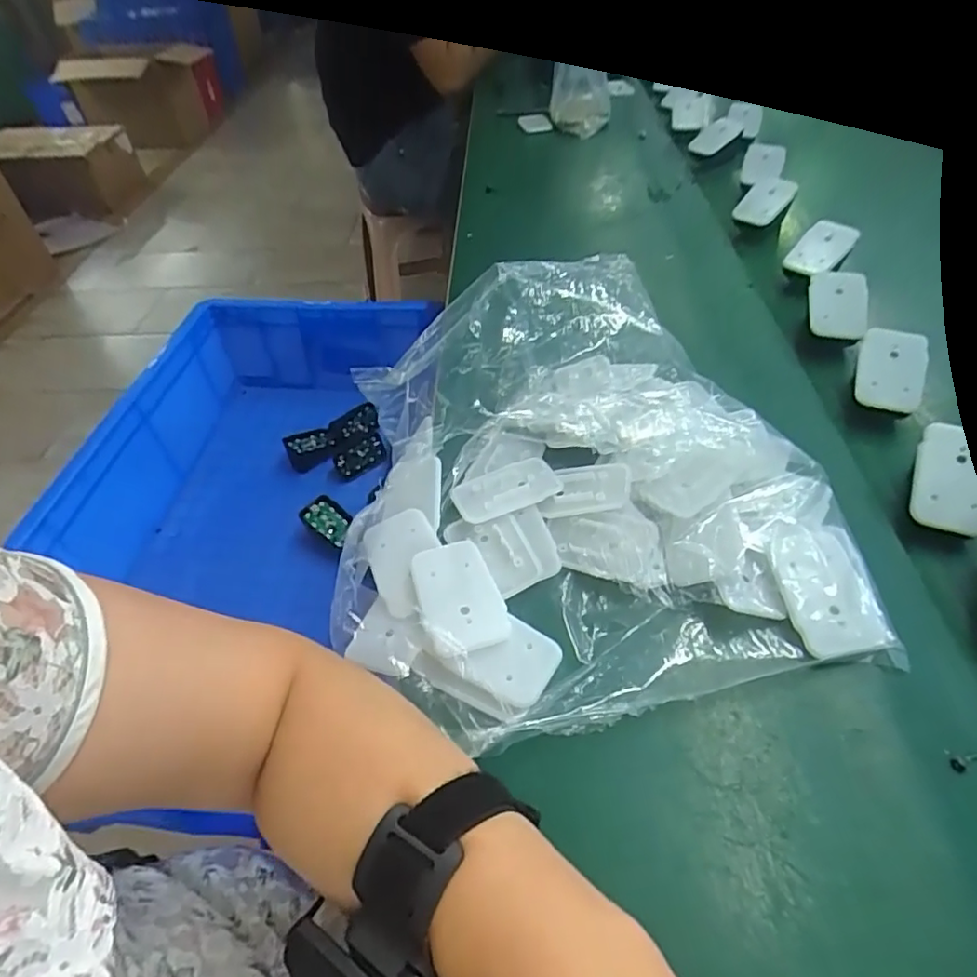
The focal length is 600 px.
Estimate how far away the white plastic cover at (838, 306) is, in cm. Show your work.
Endpoints: (838, 271), (839, 340)
Physical span ≈ 5.6 cm
Span in the image = √((839 - 838)² + (340 - 271)²) = 69 px
Depth = focal length · physical span / span in the image = 600 · 5.6 / 69 = 48.7 cm
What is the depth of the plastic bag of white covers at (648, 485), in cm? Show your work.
Endpoints: (331, 640), (900, 640)
Physical span ≈ 34.8 cm
Span in the image = 900 - 331 = 569 px
Depth = focal length · physical span / span in the image = 600 · 34.8 / 569 = 36.7 cm
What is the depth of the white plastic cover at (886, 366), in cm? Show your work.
Endpoints: (898, 330), (884, 411)
Physical span ≈ 5.8 cm
Span in the image = √((898 - 884)² + (411 - 330)²) = 82 px
Depth = focal length · physical span / span in the image = 600 · 5.8 / 82 = 42.4 cm
